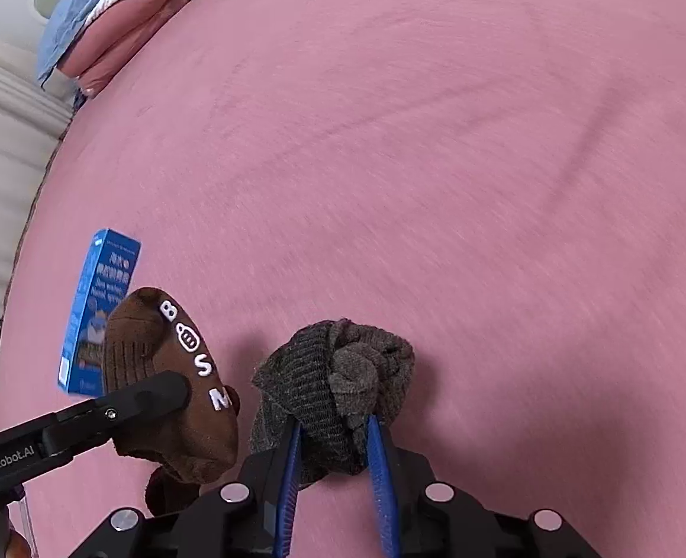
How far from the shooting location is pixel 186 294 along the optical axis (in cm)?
27.9

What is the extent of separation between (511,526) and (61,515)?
58.5 cm

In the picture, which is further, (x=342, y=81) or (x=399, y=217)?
(x=342, y=81)

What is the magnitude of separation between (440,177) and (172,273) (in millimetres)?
235

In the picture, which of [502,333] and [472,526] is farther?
[502,333]

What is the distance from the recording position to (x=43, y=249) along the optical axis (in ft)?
2.223

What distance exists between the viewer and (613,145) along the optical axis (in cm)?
15.1

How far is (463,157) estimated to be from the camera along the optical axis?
19.6cm

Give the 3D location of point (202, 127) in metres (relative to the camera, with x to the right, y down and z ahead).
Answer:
(-0.157, -0.179, 0.370)

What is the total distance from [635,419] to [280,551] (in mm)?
151

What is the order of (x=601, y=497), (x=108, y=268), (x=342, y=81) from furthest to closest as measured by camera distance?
1. (x=108, y=268)
2. (x=342, y=81)
3. (x=601, y=497)

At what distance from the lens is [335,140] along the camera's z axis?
0.821 ft

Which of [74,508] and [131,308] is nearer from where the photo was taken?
[131,308]

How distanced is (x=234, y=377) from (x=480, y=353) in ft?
0.508

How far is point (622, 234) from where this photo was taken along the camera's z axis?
138 millimetres

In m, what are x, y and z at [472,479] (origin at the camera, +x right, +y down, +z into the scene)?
(0.059, 0.088, 0.138)

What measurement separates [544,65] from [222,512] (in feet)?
0.934

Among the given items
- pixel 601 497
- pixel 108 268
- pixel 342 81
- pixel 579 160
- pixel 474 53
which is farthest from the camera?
pixel 108 268

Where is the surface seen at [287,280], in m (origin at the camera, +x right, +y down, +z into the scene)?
(-0.035, 0.001, 0.229)

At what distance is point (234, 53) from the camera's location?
1.365 ft

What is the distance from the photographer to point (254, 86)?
343 mm

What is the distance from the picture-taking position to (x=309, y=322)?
210mm

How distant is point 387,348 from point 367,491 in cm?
8.3
